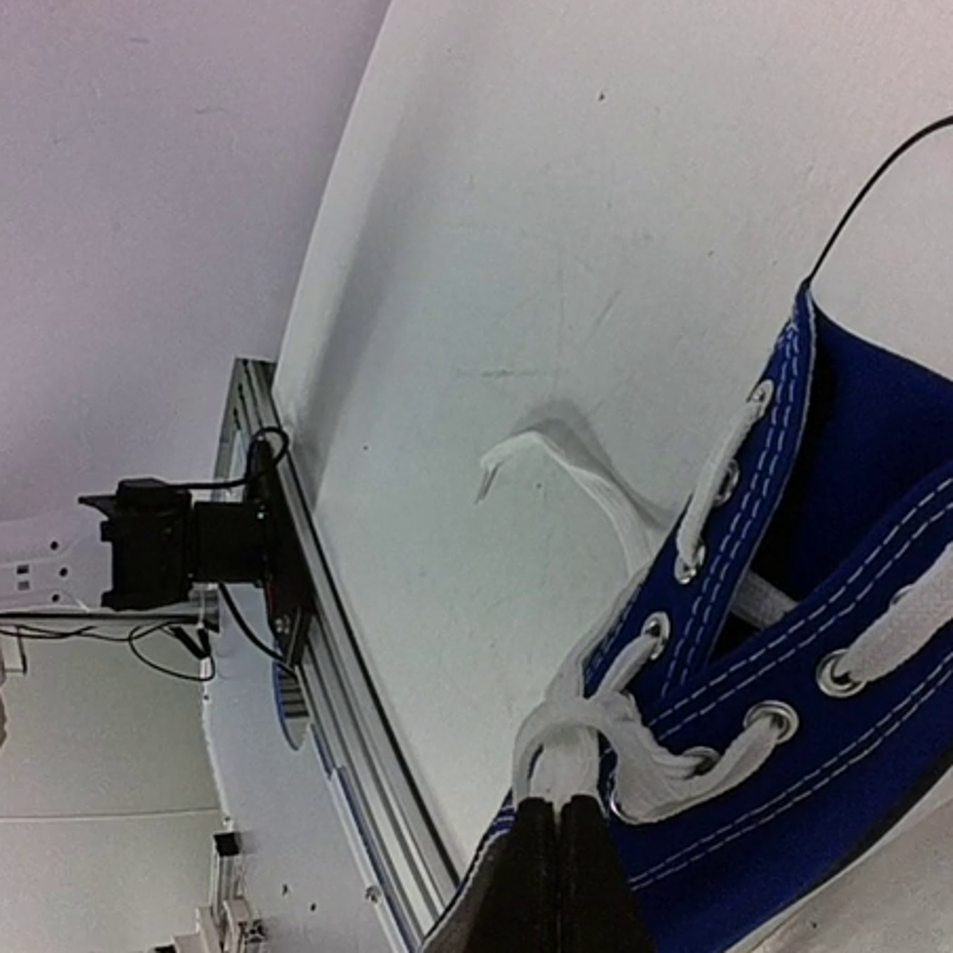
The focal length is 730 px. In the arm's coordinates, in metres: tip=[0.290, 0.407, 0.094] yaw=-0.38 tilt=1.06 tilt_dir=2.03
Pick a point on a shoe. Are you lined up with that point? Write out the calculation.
Shoe: pixel (911, 542)
Where the gripper would land if lowered straight down: (752, 766)
Error right in the picture ≈ 0.026 m
Error up in the picture ≈ 0.038 m
Picture right, in the arm's axes = (cos(yaw), sin(yaw)) = (cos(-0.38), sin(-0.38)) = (0.929, -0.371)
Picture up, in the arm's axes = (-sin(yaw), cos(yaw)) = (0.371, 0.929)
Move = error right × picture right + error up × picture up = 0.026 × (0.929, -0.371) + 0.038 × (0.371, 0.929) = (0.038, 0.026) m
Target = tip + move = (0.290, 0.407) + (0.038, 0.026) = (0.328, 0.433) m
Distance to move = √(0.038² + 0.026²) = 0.046 m
Lined up (within 0.02 m)? 0.046 ≥ 0.02, so no
